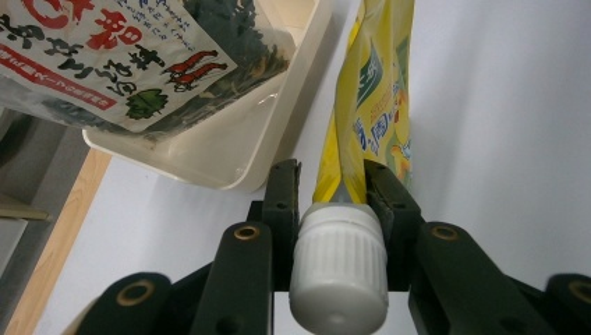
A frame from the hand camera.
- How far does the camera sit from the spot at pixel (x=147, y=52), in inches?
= 7.2
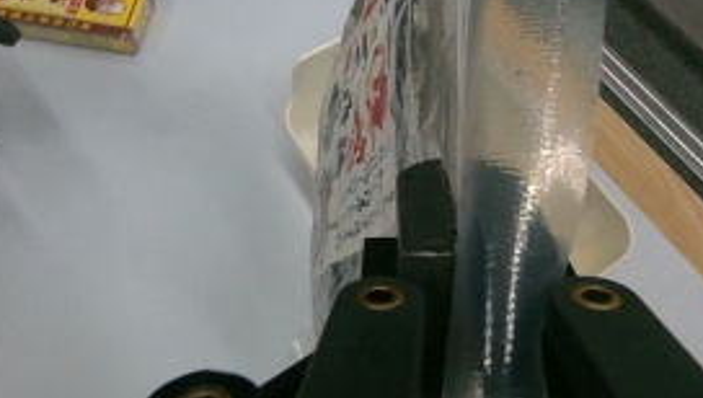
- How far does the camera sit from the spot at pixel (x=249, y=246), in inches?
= 16.7
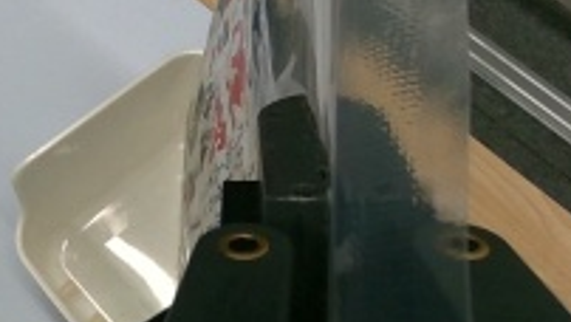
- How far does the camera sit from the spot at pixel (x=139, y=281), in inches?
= 14.2
